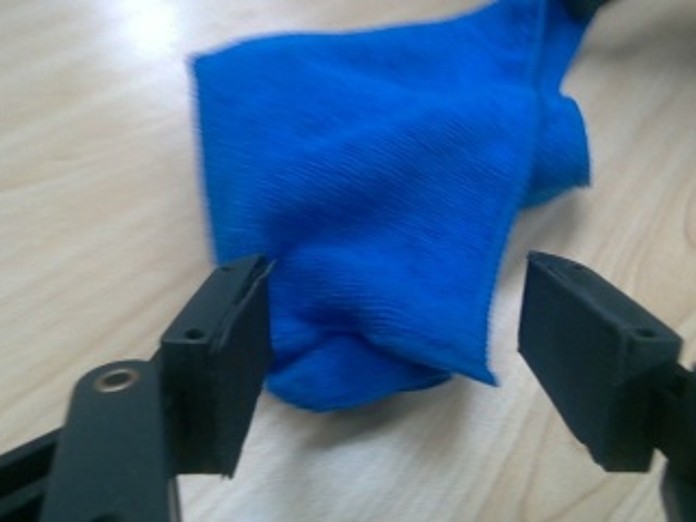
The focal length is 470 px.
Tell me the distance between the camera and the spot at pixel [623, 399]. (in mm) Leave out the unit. 71
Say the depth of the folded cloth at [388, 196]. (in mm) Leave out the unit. 147
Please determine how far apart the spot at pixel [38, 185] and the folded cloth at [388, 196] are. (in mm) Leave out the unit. 158
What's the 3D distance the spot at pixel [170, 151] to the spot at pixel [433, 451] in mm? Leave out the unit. 170
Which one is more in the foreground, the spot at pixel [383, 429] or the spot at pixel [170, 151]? spot at pixel [383, 429]
